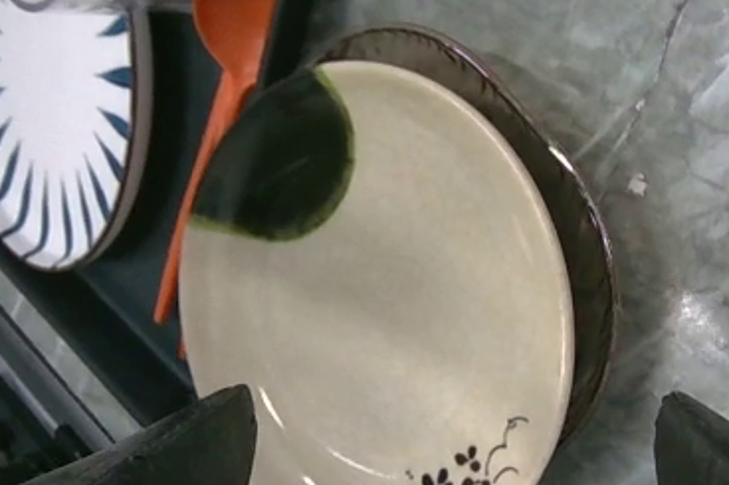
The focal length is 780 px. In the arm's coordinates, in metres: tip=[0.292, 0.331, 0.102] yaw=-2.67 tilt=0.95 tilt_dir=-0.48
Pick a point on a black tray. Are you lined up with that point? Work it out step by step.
Black tray: at (98, 305)
Where the gripper would land if lowered straight down: (619, 354)
Gap right in the picture ~ -0.300 m
Gap up in the picture ~ -0.016 m (as if seen from straight overhead; perspective puts the point's pixel above the landing spot)
Picture right, in the arm's axes = (cos(yaw), sin(yaw)) = (cos(-2.67), sin(-2.67)) = (-0.891, -0.454)
Picture up, in the arm's axes = (-sin(yaw), cos(yaw)) = (0.454, -0.891)
Move = gap right * picture right + gap up * picture up = -0.300 * (-0.891, -0.454) + (-0.016) * (0.454, -0.891) = (0.260, 0.150) m
New position = tip + move = (0.292, 0.331) + (0.260, 0.150) = (0.552, 0.481) m
Length of the move = sqrt(0.260**2 + 0.150**2) = 0.300 m
Lined up (within 0.02 m)? 0.300 >= 0.02, so no
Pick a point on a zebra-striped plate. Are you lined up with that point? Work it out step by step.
Zebra-striped plate: at (46, 90)
Where the gripper would land if lowered straight down: (619, 354)
Gap right in the picture ~ -0.327 m
Gap up in the picture ~ 0.092 m
Picture right, in the arm's axes = (cos(yaw), sin(yaw)) = (cos(-2.67), sin(-2.67)) = (-0.891, -0.454)
Picture up, in the arm's axes = (-sin(yaw), cos(yaw)) = (0.454, -0.891)
Move = gap right * picture right + gap up * picture up = -0.327 * (-0.891, -0.454) + 0.092 * (0.454, -0.891) = (0.333, 0.066) m
New position = tip + move = (0.292, 0.331) + (0.333, 0.066) = (0.625, 0.397) m
Length of the move = sqrt(0.333**2 + 0.066**2) = 0.339 m
Lined up (within 0.02 m)? 0.339 >= 0.02, so no
